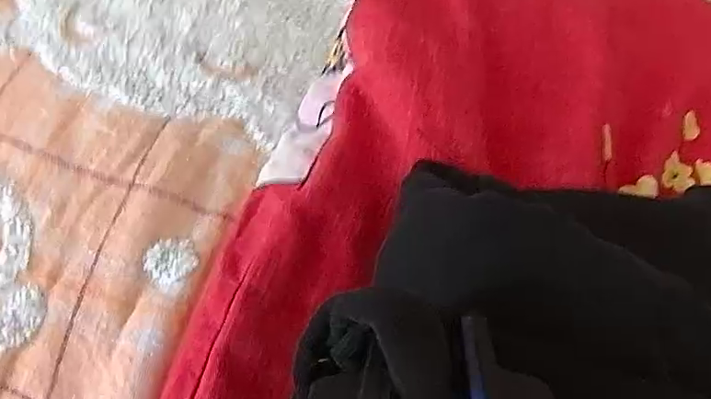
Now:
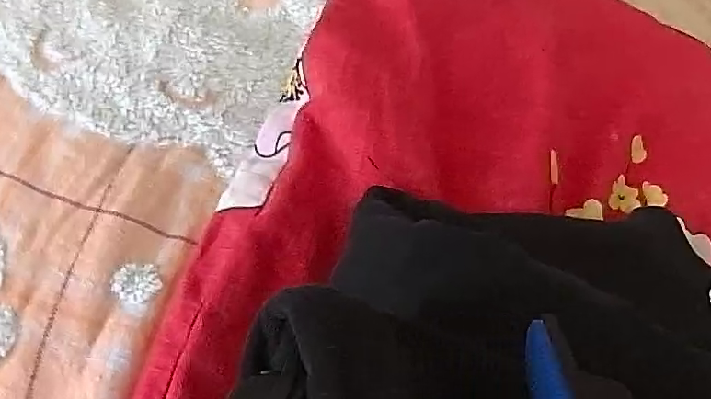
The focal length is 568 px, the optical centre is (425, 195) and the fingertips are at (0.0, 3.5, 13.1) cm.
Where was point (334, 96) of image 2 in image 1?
[380, 66]
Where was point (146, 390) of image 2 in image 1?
[180, 373]
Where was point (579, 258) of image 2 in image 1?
[635, 236]
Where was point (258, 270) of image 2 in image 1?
[302, 246]
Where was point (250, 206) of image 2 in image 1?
[292, 180]
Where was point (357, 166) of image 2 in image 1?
[405, 138]
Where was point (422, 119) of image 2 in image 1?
[471, 91]
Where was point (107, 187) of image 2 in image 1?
[140, 161]
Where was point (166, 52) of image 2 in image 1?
[202, 25]
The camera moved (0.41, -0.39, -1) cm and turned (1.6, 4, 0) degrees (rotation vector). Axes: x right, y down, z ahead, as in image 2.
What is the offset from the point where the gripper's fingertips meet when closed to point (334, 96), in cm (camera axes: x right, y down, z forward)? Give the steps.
In image 1: (380, 66)
Lens distortion: too large to triangulate
Estimated depth ≈ 21.7 cm
Right of the camera ≈ -3.6 cm
Down from the camera ≈ -3.9 cm
Offset = (right, down, depth) - fingertips = (-3.6, -3.9, 21.7) - (0.0, 3.5, 13.1) = (-3.6, -7.4, 8.6) cm
Between the fingers? no
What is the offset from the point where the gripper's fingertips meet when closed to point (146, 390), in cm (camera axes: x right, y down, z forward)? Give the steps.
In image 1: (180, 373)
Lens distortion: too large to triangulate
Estimated depth ≈ 14.6 cm
Right of the camera ≈ -8.3 cm
Down from the camera ≈ 5.7 cm
Offset = (right, down, depth) - fingertips = (-8.3, 5.7, 14.6) - (0.0, 3.5, 13.1) = (-8.3, 2.2, 1.5) cm
Between the fingers? no
